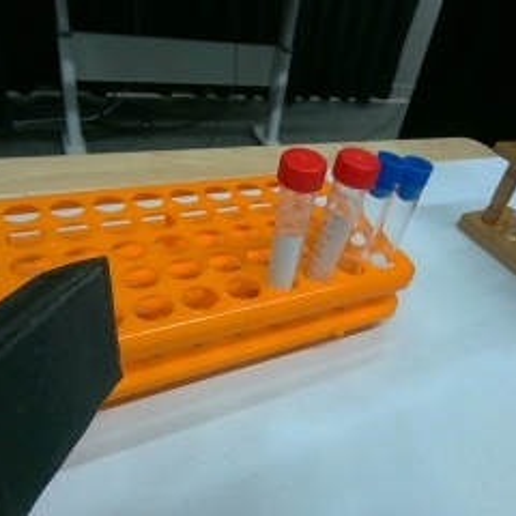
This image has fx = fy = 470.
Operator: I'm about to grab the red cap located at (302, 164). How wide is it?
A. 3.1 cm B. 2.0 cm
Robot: B. 2.0 cm
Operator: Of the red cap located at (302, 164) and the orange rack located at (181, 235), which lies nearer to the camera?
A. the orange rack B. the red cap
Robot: B. the red cap
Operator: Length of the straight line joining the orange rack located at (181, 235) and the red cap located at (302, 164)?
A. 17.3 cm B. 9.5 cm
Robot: B. 9.5 cm
